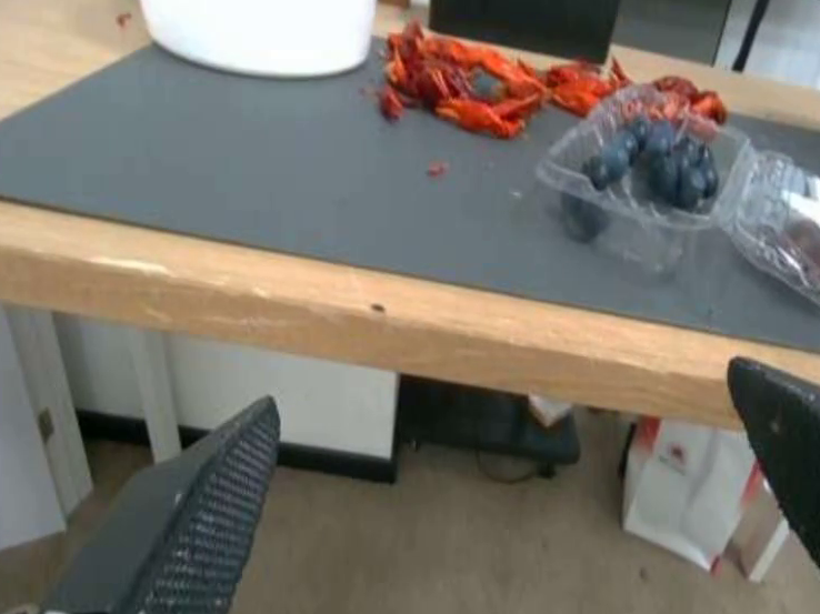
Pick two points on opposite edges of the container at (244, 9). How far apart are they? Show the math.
Actual size ≈ 18.2 cm
Opposite edges: (143, 9), (375, 9)
Size in the image = 375 − 143 = 232 px
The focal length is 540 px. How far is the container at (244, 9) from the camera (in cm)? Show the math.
Distance = focal length × actual size ÷ size in the image = 540 × 18.2 ÷ 232 = 42.4 cm
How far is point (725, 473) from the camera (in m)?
1.088
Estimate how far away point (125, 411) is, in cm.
112.7
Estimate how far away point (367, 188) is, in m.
0.321
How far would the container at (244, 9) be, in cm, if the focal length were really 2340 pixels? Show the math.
Distance = focal length × actual size ÷ size in the image = 2340 × 18.2 ÷ 232 = 183.6 cm
